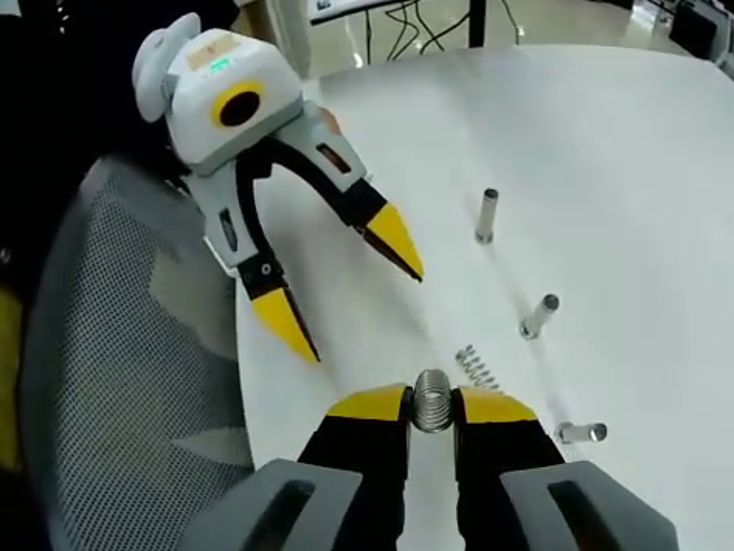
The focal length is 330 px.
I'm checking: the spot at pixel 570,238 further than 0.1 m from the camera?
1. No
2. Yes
2
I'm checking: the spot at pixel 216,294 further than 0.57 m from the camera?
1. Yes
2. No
2
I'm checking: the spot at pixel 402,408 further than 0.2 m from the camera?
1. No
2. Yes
1
